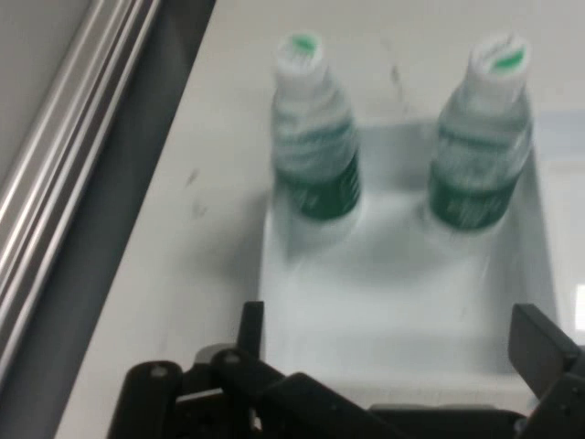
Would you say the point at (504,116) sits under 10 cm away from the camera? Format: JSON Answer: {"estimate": false}
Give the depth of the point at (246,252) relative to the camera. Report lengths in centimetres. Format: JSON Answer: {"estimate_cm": 48.6}
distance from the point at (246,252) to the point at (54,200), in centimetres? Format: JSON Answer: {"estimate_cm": 21.5}
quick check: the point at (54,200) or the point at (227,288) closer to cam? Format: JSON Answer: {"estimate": "point at (227,288)"}
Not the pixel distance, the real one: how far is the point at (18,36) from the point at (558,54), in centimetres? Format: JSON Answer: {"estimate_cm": 53.7}
